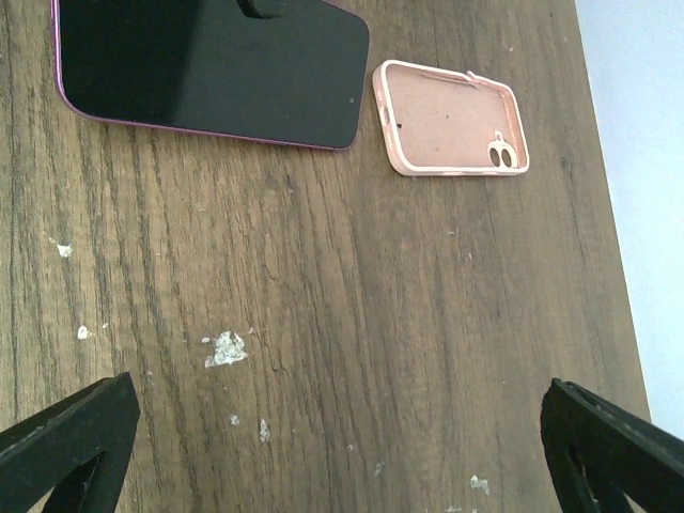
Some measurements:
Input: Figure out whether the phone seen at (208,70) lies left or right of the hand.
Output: left
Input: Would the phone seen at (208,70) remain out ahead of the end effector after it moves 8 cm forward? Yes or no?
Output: yes
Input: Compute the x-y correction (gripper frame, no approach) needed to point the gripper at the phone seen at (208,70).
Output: left: 6.0 cm / up: 6.9 cm
